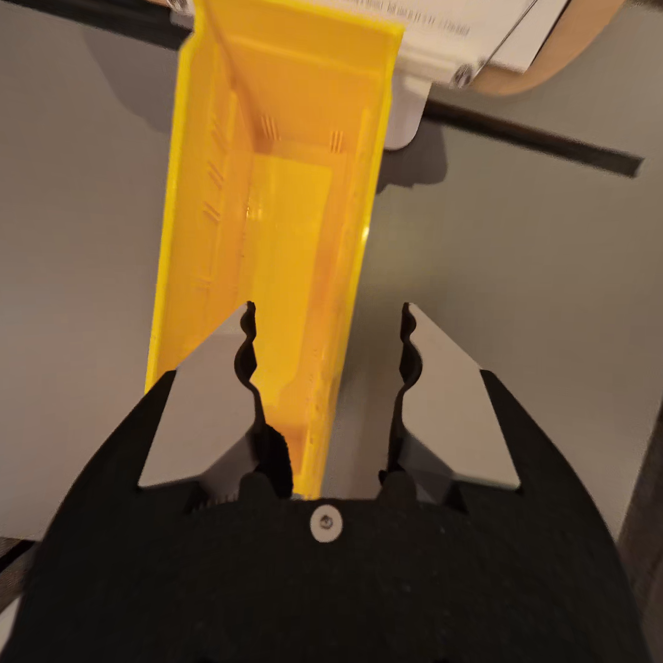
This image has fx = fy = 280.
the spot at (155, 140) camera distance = 11.8 in
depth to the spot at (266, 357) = 10.3 in
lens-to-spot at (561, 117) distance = 12.9 in
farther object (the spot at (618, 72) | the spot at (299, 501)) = the spot at (618, 72)
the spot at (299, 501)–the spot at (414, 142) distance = 14.9 in
